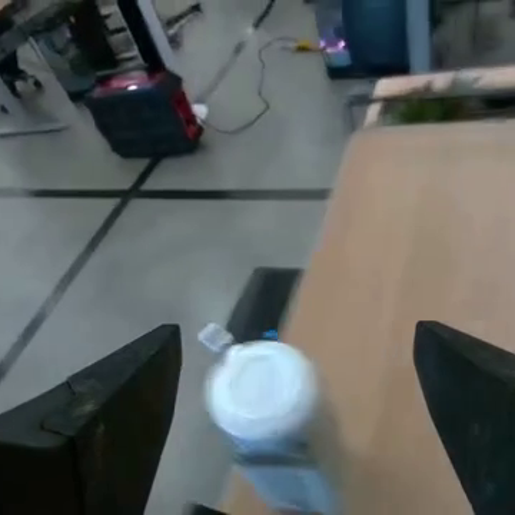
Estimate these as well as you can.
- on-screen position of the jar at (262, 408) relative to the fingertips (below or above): below
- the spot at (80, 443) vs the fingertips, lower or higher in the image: lower
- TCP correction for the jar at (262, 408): 0.8 cm to the left; 6.0 cm down
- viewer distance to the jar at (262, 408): 18.1 cm
